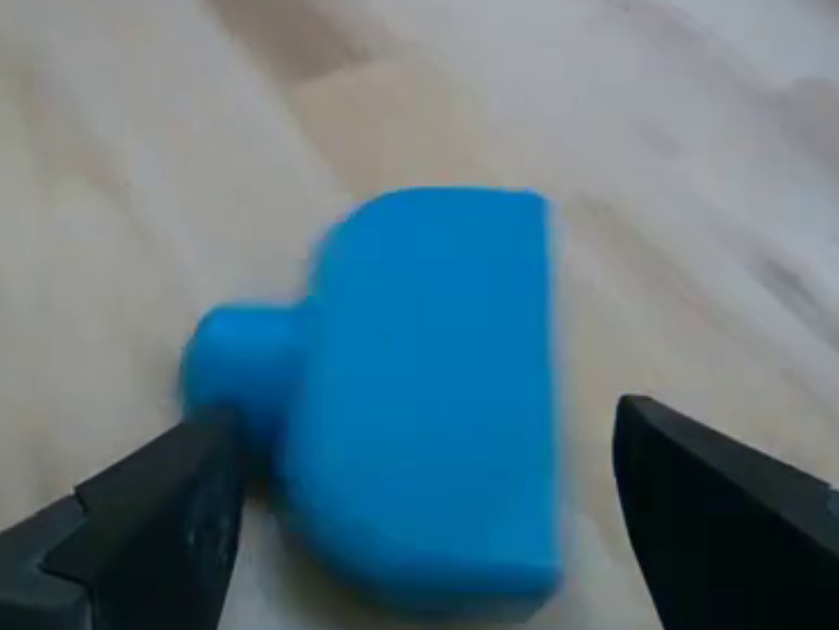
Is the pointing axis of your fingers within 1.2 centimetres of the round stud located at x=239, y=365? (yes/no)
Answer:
No
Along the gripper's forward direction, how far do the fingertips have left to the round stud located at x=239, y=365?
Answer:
0.7 centimetres.
